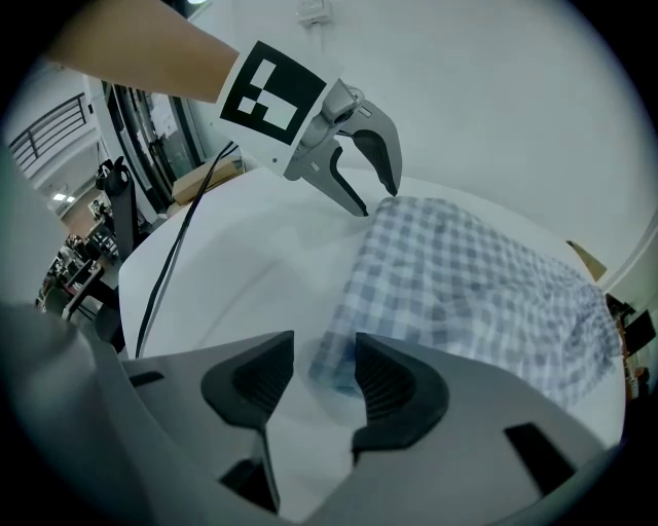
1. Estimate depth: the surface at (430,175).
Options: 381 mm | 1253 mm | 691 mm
381 mm
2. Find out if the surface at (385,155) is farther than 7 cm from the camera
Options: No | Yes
Yes
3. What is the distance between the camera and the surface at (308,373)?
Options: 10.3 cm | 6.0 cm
10.3 cm
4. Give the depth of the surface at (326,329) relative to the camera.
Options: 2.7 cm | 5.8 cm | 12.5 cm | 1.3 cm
12.5 cm
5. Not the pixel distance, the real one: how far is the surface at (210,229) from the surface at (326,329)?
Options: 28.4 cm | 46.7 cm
28.4 cm
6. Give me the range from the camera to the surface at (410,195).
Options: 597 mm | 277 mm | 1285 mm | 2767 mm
277 mm
